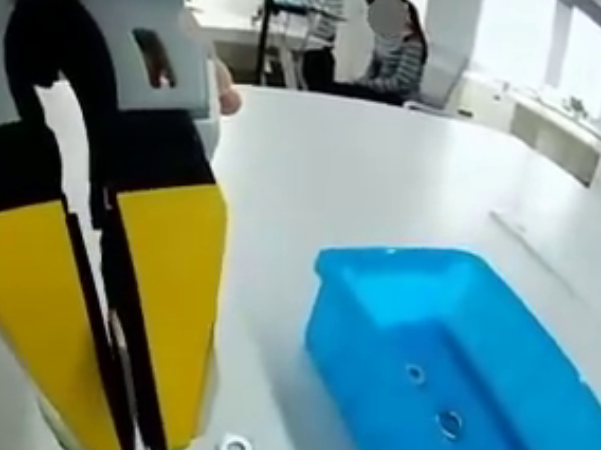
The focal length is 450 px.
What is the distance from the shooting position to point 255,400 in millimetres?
198

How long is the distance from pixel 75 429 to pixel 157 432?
0.54 inches

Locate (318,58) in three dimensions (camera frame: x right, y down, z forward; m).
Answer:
(0.152, -0.935, 2.424)

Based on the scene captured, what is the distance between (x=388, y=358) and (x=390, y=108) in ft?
2.630

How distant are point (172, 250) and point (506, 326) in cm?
22.8

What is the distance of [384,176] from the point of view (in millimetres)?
519

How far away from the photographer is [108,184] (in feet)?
0.264

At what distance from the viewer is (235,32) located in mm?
2143

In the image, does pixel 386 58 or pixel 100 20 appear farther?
pixel 386 58

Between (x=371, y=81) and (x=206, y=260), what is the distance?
2.362 metres

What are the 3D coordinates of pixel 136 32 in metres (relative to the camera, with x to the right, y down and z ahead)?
(-0.039, -0.053, 0.106)

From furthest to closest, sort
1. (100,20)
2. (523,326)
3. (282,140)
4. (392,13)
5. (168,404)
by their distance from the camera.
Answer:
(392,13) > (282,140) > (523,326) > (100,20) > (168,404)

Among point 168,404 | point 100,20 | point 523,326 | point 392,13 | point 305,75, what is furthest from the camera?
point 305,75

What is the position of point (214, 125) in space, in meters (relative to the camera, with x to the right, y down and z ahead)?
(-0.019, -0.023, 0.102)

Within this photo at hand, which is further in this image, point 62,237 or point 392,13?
point 392,13

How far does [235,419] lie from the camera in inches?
7.29

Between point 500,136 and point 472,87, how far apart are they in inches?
100.25

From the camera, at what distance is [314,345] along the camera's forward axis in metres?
0.230

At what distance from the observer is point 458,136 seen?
0.864m

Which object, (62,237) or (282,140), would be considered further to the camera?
(282,140)

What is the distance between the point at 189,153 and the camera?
0.090m

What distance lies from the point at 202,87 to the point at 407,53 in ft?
7.417

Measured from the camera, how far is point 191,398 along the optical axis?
6.8 centimetres
